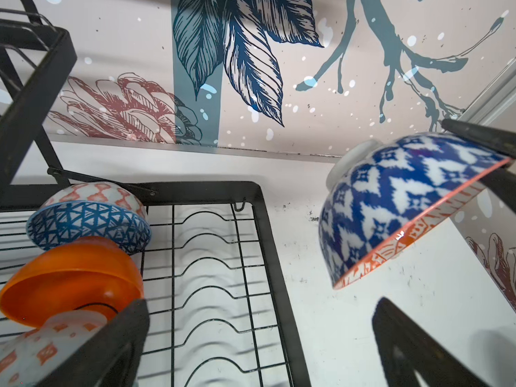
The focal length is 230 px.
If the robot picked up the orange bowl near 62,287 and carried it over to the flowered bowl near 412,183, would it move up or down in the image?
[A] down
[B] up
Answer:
B
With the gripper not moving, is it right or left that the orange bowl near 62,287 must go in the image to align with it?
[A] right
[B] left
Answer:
A
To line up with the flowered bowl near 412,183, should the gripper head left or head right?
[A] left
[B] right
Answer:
B
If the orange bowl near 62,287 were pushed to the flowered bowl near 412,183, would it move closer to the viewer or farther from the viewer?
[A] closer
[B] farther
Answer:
A
